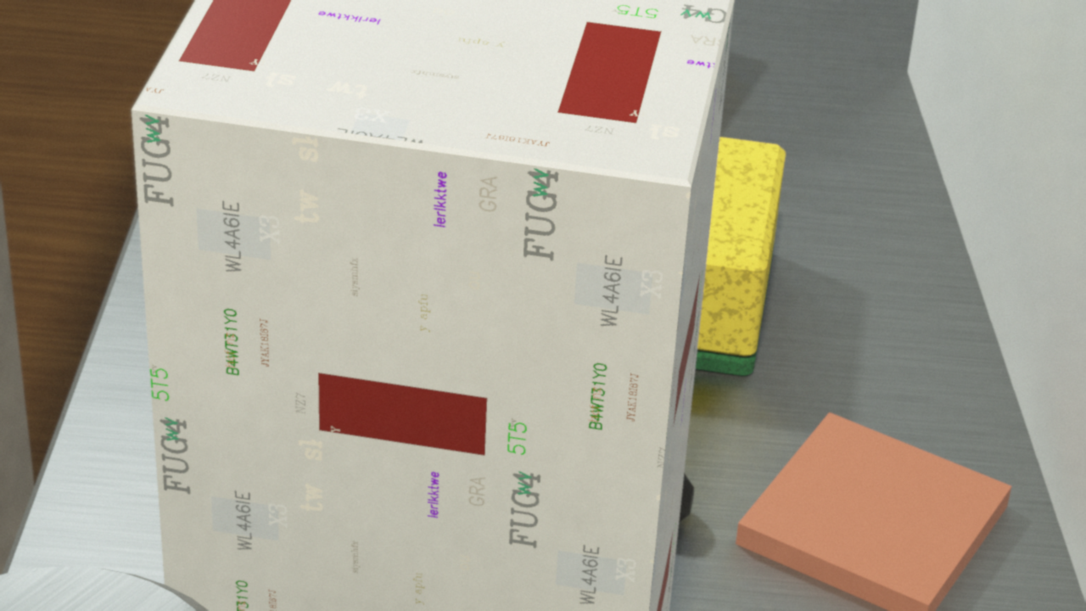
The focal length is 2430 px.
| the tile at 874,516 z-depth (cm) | 60 |
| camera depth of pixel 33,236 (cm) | 208 |
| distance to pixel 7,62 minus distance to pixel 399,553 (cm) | 181 |
